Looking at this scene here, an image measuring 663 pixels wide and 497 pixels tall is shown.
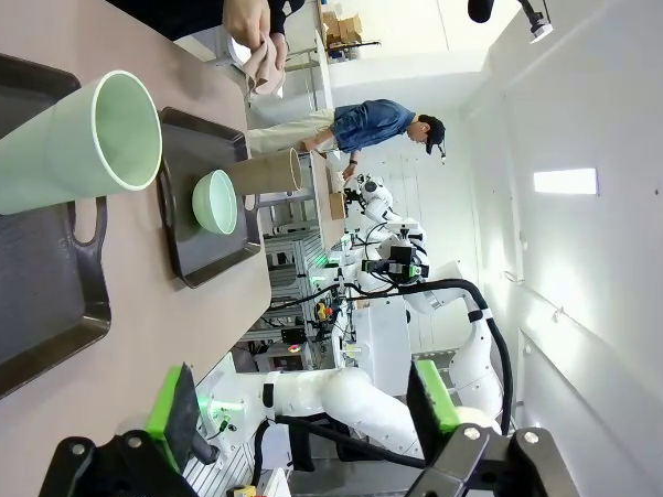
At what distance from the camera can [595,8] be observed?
71.41 inches

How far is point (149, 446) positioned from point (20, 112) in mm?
377

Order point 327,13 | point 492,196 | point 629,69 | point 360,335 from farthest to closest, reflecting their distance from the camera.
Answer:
1. point 492,196
2. point 327,13
3. point 360,335
4. point 629,69

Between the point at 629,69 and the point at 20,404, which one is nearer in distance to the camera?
the point at 20,404

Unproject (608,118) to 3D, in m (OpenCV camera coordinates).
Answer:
(1.751, -0.832, 2.021)

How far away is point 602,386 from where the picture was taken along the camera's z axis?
2289 millimetres

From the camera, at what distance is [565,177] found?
2.768 m

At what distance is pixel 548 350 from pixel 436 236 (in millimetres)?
2555

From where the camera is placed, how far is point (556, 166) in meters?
2.905

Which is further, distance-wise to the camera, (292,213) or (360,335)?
(292,213)

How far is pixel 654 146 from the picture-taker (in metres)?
1.595

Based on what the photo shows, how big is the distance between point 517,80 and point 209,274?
3.773 m

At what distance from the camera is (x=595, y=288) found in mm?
2445

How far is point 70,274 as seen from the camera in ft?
1.189

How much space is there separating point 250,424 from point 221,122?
28.07 inches

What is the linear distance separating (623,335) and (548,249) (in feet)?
4.262

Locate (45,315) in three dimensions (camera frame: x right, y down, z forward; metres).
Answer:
(-0.279, 0.065, 0.319)

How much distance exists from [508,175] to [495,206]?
2.278 ft

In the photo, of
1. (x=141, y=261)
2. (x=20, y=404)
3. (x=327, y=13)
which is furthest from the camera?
(x=327, y=13)

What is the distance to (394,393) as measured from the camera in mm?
2523

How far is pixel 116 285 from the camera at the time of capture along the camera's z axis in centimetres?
44.6

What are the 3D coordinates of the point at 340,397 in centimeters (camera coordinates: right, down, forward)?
(2.0, 33.2, 85.1)

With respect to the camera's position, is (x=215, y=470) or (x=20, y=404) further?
(x=215, y=470)
